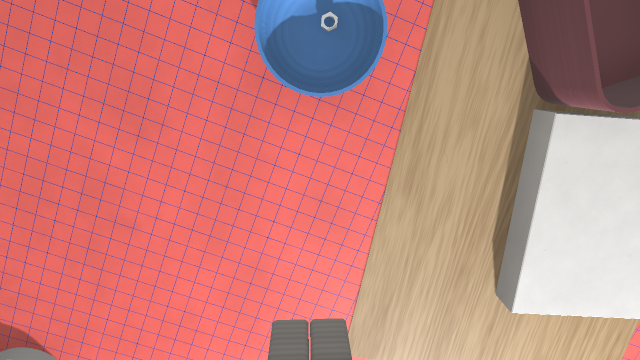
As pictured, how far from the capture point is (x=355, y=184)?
1.215 feet

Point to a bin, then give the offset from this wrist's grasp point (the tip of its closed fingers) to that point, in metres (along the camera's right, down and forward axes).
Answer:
[575,53], offset (0.184, -0.135, 0.178)

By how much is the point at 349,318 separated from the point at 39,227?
12.13 inches

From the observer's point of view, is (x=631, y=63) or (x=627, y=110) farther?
(x=631, y=63)

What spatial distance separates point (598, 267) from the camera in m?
0.361

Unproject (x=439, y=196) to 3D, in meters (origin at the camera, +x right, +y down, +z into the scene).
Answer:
(0.112, 0.015, 0.375)

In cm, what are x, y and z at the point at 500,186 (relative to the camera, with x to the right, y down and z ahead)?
(16.9, 0.6, 37.4)

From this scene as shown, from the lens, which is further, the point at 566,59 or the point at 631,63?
the point at 631,63

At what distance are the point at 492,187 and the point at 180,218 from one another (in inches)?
11.53

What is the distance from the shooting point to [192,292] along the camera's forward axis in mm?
394

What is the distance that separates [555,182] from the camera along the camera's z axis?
1.113 ft

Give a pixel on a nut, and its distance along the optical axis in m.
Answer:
(329, 15), 0.322 m

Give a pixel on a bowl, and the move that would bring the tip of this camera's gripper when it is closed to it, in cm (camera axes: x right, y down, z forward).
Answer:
(317, 48), offset (0.1, -15.5, 22.8)

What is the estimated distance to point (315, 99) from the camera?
34.9 centimetres

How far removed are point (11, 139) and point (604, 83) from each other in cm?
52.0

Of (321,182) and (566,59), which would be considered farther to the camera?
(321,182)

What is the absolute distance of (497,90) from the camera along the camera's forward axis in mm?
351

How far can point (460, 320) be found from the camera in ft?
1.347

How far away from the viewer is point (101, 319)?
39.9 cm

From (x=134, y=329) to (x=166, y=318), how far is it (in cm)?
3.5
